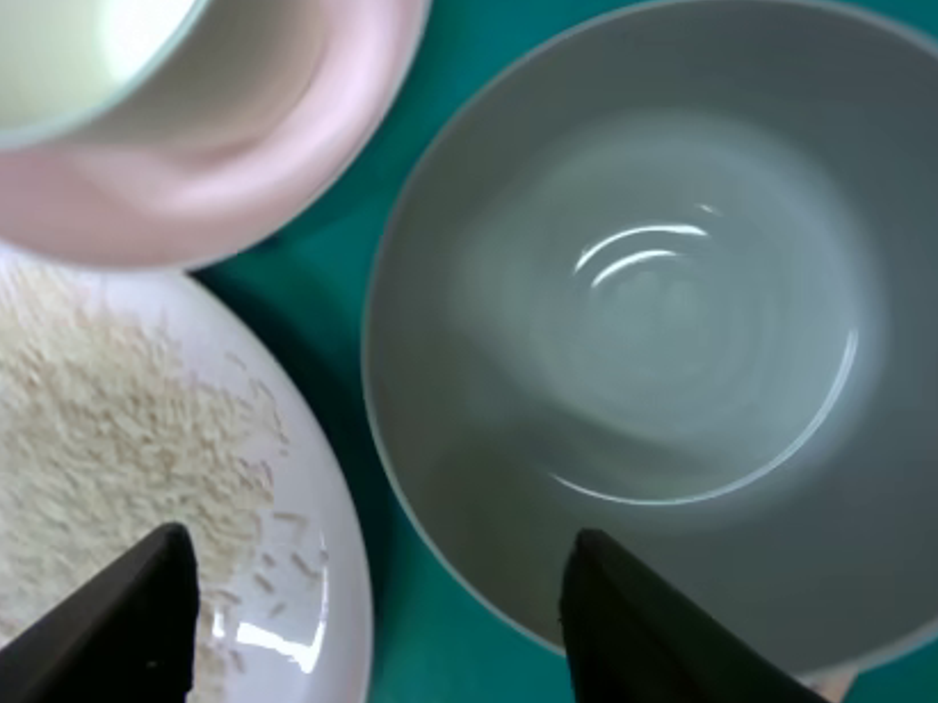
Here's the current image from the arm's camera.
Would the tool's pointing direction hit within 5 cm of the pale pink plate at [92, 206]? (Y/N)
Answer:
N
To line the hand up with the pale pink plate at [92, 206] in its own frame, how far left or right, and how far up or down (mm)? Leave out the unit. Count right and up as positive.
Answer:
(-64, 21)
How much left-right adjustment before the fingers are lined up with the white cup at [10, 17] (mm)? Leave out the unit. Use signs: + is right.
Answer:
-76
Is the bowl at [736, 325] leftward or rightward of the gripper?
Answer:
right
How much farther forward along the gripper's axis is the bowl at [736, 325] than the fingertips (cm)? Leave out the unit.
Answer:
7.6
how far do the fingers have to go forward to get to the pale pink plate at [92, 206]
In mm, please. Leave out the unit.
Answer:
86
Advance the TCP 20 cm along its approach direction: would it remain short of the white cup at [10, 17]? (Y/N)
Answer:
N
